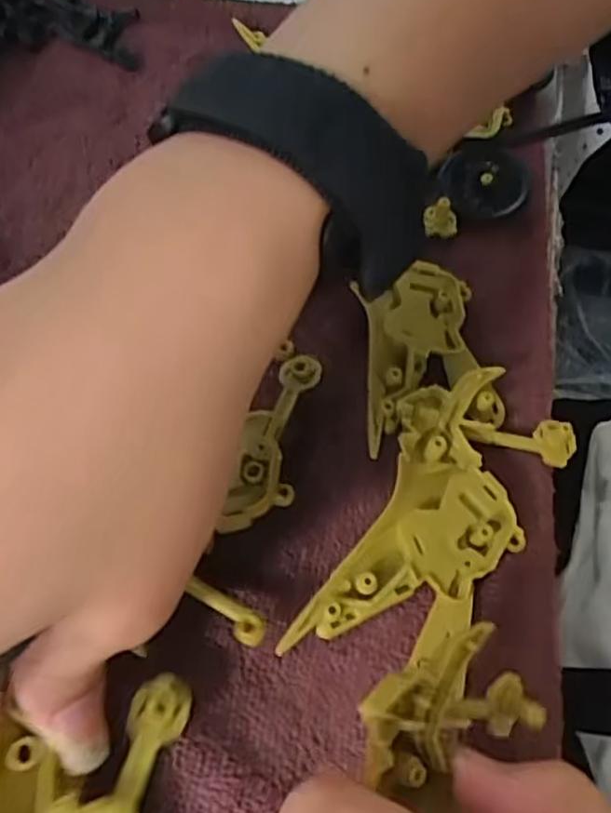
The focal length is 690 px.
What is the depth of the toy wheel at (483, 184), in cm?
28.5
